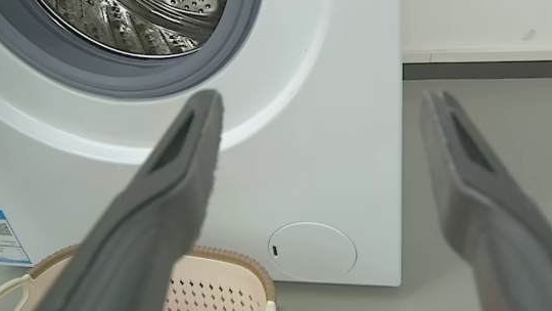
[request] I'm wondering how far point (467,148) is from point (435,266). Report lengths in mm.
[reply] about 701 millimeters
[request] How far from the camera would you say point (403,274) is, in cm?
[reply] about 74.6 centimeters
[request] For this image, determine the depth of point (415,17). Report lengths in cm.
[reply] about 105.5 centimeters
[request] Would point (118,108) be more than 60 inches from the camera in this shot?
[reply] no
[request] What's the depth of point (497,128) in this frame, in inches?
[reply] about 38.2 inches
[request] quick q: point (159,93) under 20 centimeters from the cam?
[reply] no
